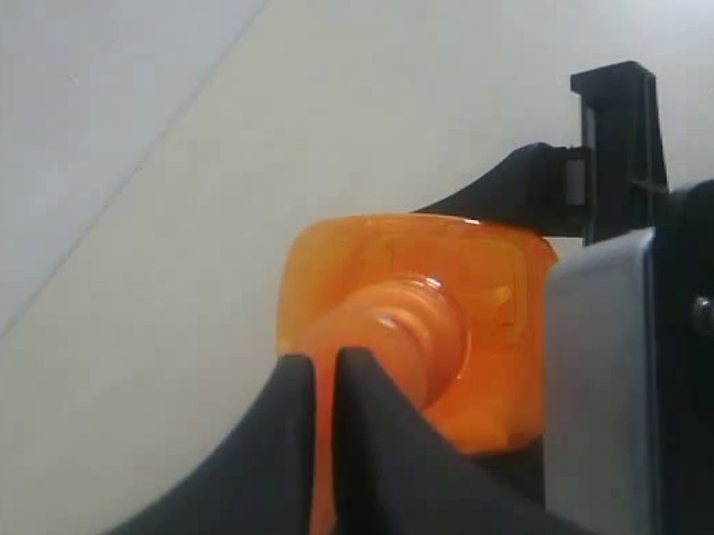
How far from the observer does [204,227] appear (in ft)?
1.45

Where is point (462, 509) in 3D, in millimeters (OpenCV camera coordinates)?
(11, 26, 75)

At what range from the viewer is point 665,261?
5.64 inches

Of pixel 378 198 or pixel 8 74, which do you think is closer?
pixel 8 74

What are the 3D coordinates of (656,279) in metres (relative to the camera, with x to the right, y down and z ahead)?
(0.061, 0.002, 0.141)

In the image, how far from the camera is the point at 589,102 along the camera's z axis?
242 millimetres

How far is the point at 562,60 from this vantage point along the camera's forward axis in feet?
1.64

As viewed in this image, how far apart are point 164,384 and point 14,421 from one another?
0.291 feet

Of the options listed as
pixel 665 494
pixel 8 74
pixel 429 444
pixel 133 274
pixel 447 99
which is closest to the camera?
pixel 429 444

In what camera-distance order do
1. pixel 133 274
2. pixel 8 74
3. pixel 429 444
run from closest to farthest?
pixel 429 444 → pixel 8 74 → pixel 133 274

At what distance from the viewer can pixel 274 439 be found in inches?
3.78

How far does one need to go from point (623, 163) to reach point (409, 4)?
0.36 metres

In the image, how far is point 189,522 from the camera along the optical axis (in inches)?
2.82

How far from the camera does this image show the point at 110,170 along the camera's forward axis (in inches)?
18.54

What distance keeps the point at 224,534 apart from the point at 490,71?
1.564 ft

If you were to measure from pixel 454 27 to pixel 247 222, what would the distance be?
0.753 ft

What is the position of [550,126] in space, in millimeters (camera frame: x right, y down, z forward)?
(134, -98, 471)

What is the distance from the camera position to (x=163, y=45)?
19.38 inches

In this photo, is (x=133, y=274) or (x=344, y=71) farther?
(x=344, y=71)

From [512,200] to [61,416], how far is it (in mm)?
292

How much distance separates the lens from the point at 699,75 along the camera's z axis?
48.6 centimetres

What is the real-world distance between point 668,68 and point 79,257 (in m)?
0.43

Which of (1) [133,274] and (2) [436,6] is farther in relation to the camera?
(2) [436,6]
